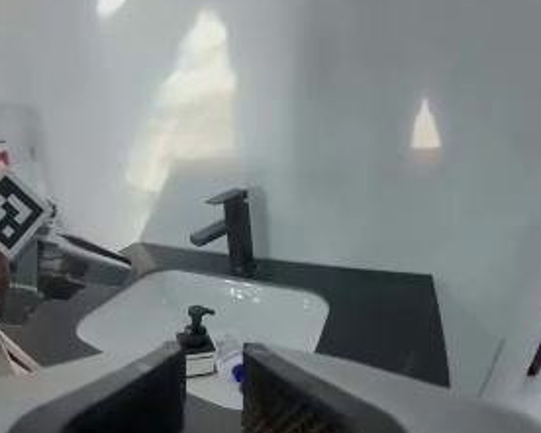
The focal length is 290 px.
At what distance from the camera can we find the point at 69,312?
1.624ft

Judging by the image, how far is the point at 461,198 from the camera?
0.524m

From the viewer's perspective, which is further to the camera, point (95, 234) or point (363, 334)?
point (95, 234)

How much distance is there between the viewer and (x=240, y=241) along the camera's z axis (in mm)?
636

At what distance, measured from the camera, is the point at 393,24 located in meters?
0.466

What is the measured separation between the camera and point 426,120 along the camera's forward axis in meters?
0.503

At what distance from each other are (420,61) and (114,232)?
92.5 centimetres

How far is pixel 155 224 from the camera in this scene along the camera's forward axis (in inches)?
31.27

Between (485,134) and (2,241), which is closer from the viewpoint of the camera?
(2,241)

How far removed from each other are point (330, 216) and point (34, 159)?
1073 mm

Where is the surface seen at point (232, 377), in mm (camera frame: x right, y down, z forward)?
(-62, 295, 508)

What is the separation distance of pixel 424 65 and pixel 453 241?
32.8 cm

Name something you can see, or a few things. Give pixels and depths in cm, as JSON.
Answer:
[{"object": "pump bottle", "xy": [200, 334], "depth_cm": 53.7}]

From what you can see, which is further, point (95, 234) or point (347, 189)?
point (95, 234)

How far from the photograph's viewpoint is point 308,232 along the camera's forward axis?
64.7cm

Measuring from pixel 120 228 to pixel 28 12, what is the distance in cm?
91.8

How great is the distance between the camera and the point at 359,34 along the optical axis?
0.490m

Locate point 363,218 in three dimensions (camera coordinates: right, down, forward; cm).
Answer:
(18.7, 0.5, 59.8)
